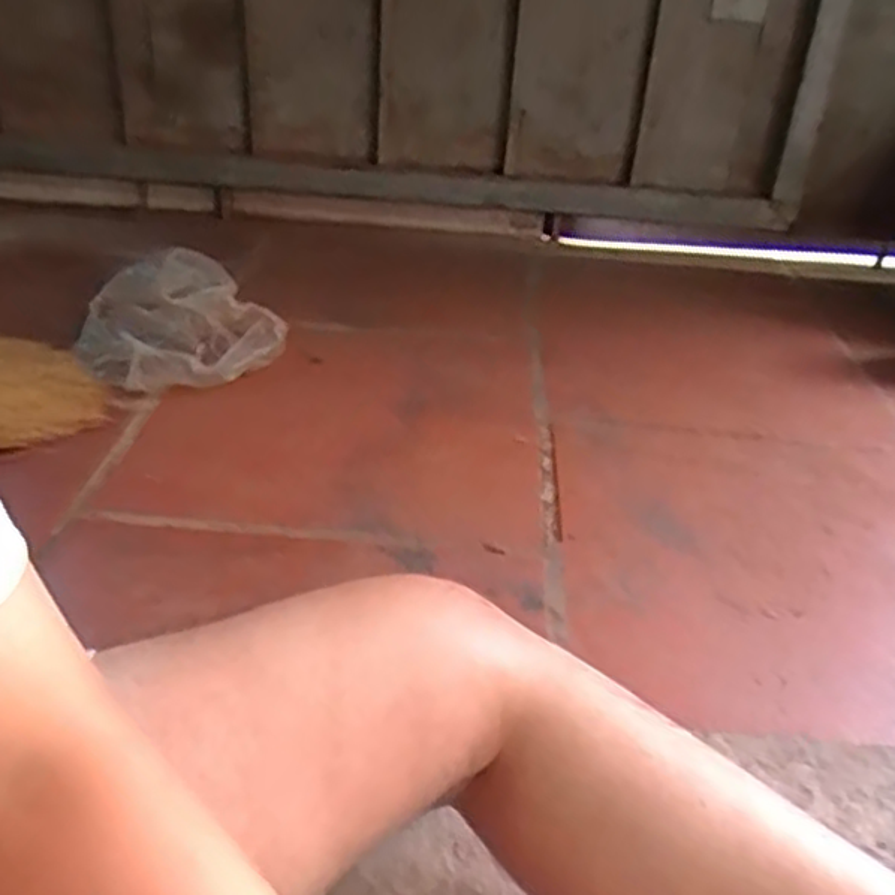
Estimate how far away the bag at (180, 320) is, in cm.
118.1
